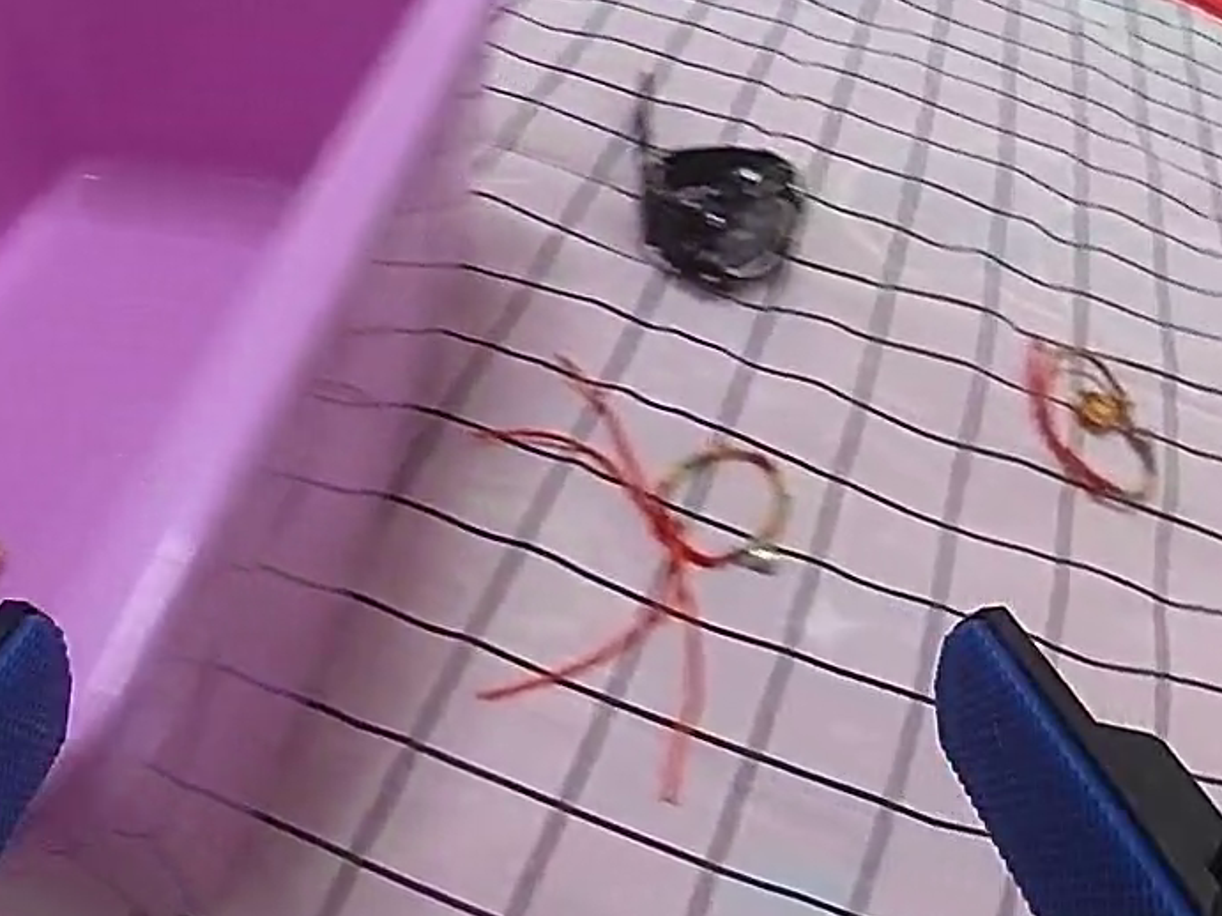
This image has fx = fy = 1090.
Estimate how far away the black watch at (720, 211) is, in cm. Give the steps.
Real size ≈ 7.6 cm
Edge pixels: (639, 159), (791, 256)
Size in the image = √((791 − 639)² + (256 − 159)²) = 180 px
Depth = focal length × real size / size in the image = 1090 × 7.6 / 180 = 46.0 cm
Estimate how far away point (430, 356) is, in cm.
40.3
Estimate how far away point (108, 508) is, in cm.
35.2
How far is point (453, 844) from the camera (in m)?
0.28
